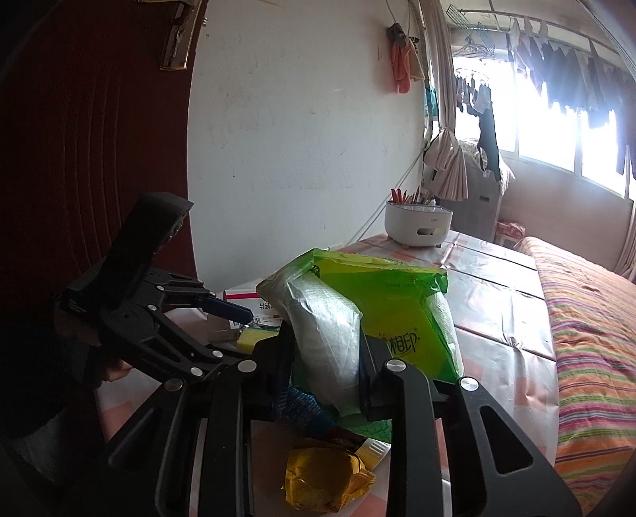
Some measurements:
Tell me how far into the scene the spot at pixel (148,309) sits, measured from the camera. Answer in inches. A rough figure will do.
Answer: 5 in
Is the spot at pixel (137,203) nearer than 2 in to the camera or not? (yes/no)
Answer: no
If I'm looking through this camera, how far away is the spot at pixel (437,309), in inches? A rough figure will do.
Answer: 5 in
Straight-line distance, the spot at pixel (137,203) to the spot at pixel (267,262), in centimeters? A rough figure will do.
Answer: 65 cm
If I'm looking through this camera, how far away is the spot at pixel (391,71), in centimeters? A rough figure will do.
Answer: 93 cm
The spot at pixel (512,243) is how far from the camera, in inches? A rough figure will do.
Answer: 67 in
